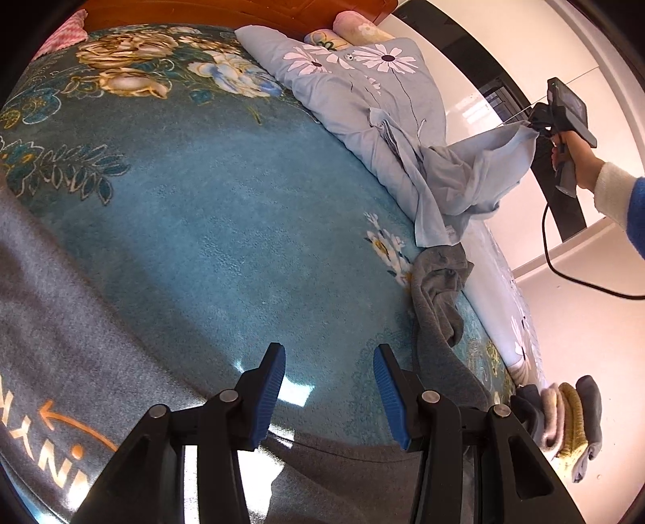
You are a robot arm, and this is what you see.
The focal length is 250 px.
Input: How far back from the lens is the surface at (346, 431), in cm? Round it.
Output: 18 centimeters
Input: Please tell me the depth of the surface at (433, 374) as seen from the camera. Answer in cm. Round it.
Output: 25 centimeters
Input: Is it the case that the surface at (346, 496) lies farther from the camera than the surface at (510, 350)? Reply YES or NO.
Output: NO
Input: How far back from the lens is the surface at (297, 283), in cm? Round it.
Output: 21 centimeters
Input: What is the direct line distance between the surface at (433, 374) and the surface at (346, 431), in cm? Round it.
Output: 13 centimeters
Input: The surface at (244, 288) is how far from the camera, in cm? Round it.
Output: 18 centimeters
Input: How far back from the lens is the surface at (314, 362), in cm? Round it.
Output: 19 centimeters
